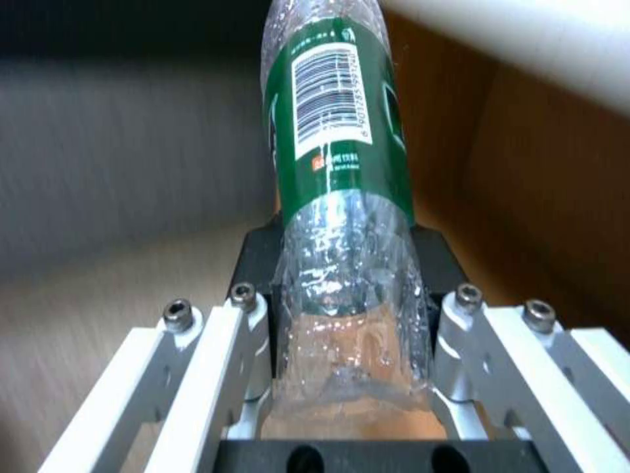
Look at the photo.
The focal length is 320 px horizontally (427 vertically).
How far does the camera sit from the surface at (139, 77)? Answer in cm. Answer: Estimated at 32.4 cm.
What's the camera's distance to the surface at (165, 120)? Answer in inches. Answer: 13.9 in from the camera.
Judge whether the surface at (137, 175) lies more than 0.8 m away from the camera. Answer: no
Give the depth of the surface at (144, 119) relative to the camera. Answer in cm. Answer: Close to 34.3 cm.
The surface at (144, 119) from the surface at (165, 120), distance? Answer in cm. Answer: 2.1 cm
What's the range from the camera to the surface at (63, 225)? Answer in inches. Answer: Looks like 14.1 in.
